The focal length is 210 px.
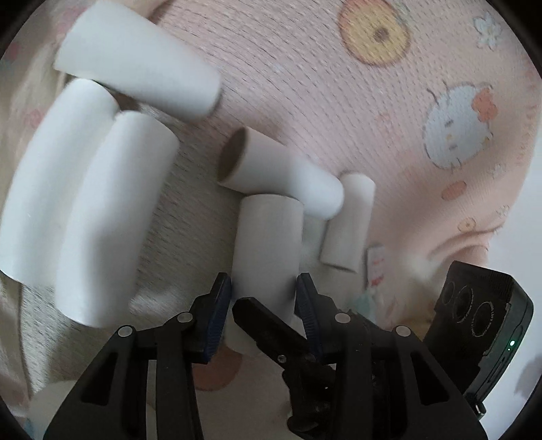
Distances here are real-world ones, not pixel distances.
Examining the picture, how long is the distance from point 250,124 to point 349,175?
0.376ft

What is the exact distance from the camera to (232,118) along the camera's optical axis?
5.29 inches

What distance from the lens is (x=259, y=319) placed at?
9.3cm

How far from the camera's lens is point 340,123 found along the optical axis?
0.161 m

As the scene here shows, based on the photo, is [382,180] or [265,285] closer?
[265,285]

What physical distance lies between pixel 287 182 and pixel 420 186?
268 millimetres

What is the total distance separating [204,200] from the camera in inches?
5.20

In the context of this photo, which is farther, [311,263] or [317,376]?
[311,263]

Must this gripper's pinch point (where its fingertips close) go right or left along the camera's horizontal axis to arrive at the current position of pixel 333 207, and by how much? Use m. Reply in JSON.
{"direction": "right", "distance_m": 0.054}

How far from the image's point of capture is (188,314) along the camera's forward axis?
0.078 meters

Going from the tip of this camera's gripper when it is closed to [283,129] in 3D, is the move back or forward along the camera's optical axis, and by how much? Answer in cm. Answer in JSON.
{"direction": "forward", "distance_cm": 2.3}

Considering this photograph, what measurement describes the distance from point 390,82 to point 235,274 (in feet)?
0.642

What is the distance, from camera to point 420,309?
41.9 cm

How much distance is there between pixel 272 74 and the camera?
12.1cm

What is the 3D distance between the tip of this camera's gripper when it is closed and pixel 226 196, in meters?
0.063

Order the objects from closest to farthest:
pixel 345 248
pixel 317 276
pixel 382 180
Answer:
pixel 345 248
pixel 317 276
pixel 382 180

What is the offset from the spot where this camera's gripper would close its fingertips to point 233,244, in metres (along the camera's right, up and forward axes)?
(-0.023, 0.022, 0.013)

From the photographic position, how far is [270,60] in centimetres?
11.3

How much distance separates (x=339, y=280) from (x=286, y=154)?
0.165 metres

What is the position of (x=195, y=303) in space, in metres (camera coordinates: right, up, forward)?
(-0.033, -0.036, 0.088)

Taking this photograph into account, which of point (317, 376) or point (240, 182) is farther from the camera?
point (240, 182)

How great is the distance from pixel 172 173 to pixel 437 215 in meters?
0.477

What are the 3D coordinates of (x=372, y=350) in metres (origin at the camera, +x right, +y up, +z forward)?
(0.041, -0.048, 0.061)

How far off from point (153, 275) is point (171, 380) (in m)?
0.076

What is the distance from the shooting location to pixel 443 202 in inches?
11.77

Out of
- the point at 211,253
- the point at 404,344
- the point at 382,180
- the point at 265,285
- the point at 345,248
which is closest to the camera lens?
the point at 404,344

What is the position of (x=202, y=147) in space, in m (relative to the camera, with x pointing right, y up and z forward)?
(-0.044, 0.053, 0.129)
